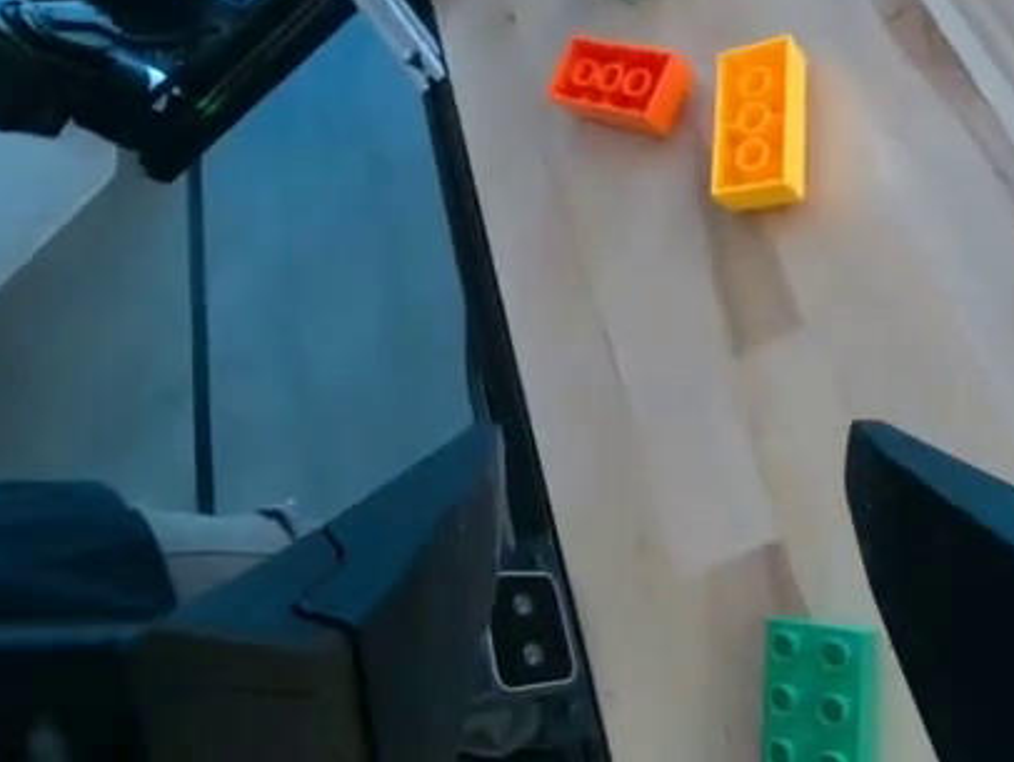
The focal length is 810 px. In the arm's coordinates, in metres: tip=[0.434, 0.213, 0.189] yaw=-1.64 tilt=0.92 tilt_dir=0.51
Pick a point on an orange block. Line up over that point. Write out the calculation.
Orange block: pixel (623, 86)
Spot straight below the gripper: (999, 555)
Offset right in the picture ≈ -0.122 m
Offset up in the picture ≈ 0.209 m
Picture right, in the arm's axes = (cos(yaw), sin(yaw)) = (cos(-1.64), sin(-1.64)) = (-0.069, -0.998)
Picture up, in the arm's axes = (-sin(yaw), cos(yaw)) = (0.998, -0.069)
Move = offset right * picture right + offset up * picture up = -0.122 * (-0.069, -0.998) + 0.209 * (0.998, -0.069) = (0.217, 0.107) m
Goal = tip + move = (0.434, 0.213) + (0.217, 0.107) = (0.651, 0.320) m
Distance to move = sqrt(0.217^2 + 0.107^2) = 0.242 m
Lined up before moving (within 0.02 m)? 0.242 >= 0.02, so no
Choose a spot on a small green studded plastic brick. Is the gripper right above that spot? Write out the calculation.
Small green studded plastic brick: pixel (817, 653)
Spot straight below the gripper: (999, 555)
Offset right in the picture ≈ -0.052 m
Offset up in the picture ≈ -0.029 m
Picture right, in the arm's axes = (cos(yaw), sin(yaw)) = (cos(-1.64), sin(-1.64)) = (-0.069, -0.998)
Picture up, in the arm's axes = (-sin(yaw), cos(yaw)) = (0.998, -0.069)
Move = offset right * picture right + offset up * picture up = -0.052 * (-0.069, -0.998) + (-0.029) * (0.998, -0.069) = (-0.025, 0.054) m
Goal = tip + move = (0.434, 0.213) + (-0.025, 0.054) = (0.409, 0.267) m
Distance to move = sqrt((-0.025)^2 + 0.054^2) = 0.060 m
Lined up (within 0.02 m)? 0.060 >= 0.02, so no
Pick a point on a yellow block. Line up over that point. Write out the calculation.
Yellow block: pixel (760, 93)
Spot straight below the gripper: (999, 555)
Offset right in the picture ≈ -0.057 m
Offset up in the picture ≈ 0.181 m
Picture right, in the arm's axes = (cos(yaw), sin(yaw)) = (cos(-1.64), sin(-1.64)) = (-0.069, -0.998)
Picture up, in the arm's axes = (-sin(yaw), cos(yaw)) = (0.998, -0.069)
Move = offset right * picture right + offset up * picture up = -0.057 * (-0.069, -0.998) + 0.181 * (0.998, -0.069) = (0.185, 0.044) m
Goal = tip + move = (0.434, 0.213) + (0.185, 0.044) = (0.619, 0.257) m
Distance to move = sqrt(0.185^2 + 0.044^2) = 0.190 m
Lined up before moving (within 0.02 m)? 0.190 >= 0.02, so no
